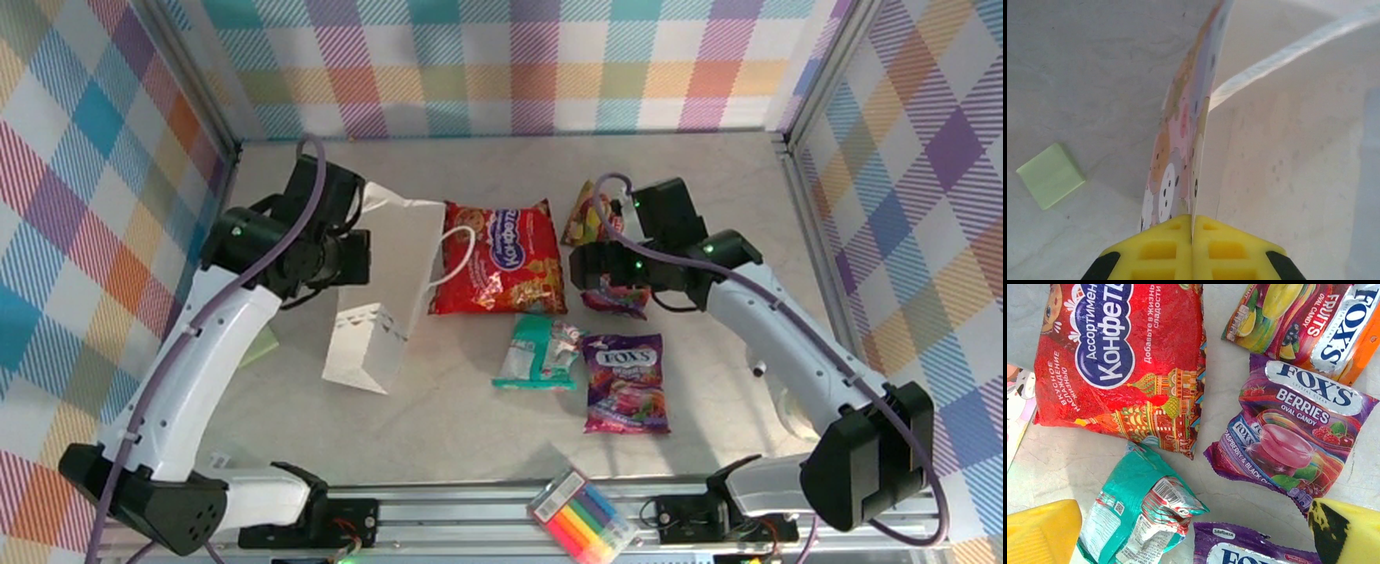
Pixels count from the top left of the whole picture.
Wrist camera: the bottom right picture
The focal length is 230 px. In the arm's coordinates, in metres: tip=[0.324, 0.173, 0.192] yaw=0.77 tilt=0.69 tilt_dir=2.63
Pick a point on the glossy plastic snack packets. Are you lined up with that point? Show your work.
Glossy plastic snack packets: pixel (1281, 435)
Going straight down, the gripper lands at: (1229, 484)
Offset right in the picture ~ 0.054 m
Offset up in the picture ~ 0.048 m
Picture right, in the arm's axes = (cos(yaw), sin(yaw)) = (cos(0.77), sin(0.77)) = (0.718, 0.696)
Picture up, in the arm's axes = (-sin(yaw), cos(yaw)) = (-0.696, 0.718)
Move = offset right * picture right + offset up * picture up = 0.054 * (0.718, 0.696) + 0.048 * (-0.696, 0.718) = (0.005, 0.072) m
Goal = tip + move = (0.324, 0.173) + (0.005, 0.072) = (0.329, 0.245) m
Distance to move = sqrt(0.005**2 + 0.072**2) = 0.072 m
Lined up (within 0.02 m)? 0.072 >= 0.02, so no
